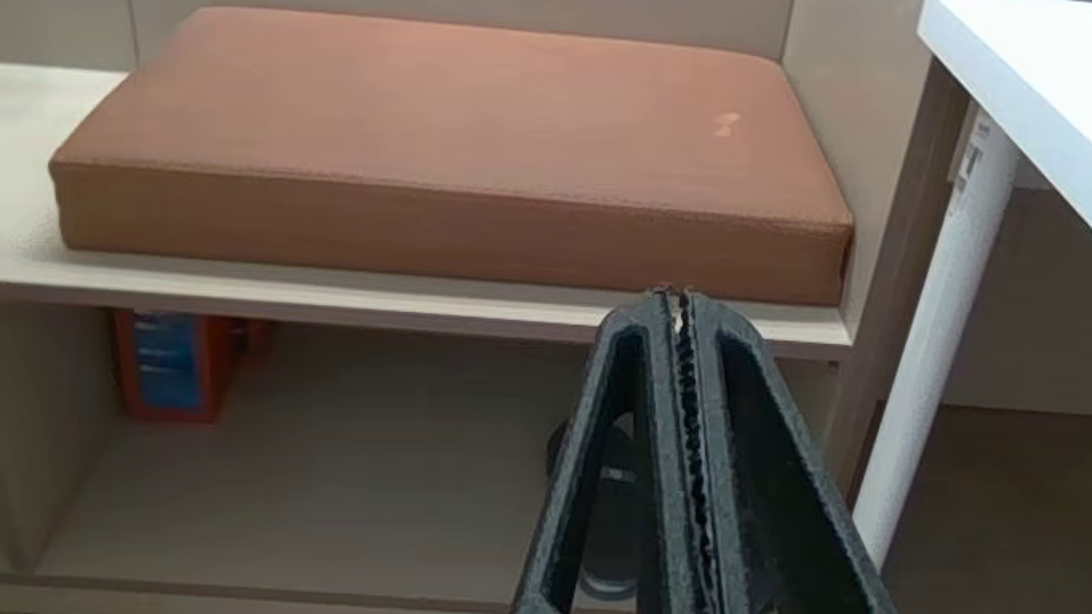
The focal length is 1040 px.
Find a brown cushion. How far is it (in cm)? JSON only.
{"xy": [448, 143], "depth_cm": 94.2}
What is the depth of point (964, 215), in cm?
73.9
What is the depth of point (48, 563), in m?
1.095
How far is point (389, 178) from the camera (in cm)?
87.7
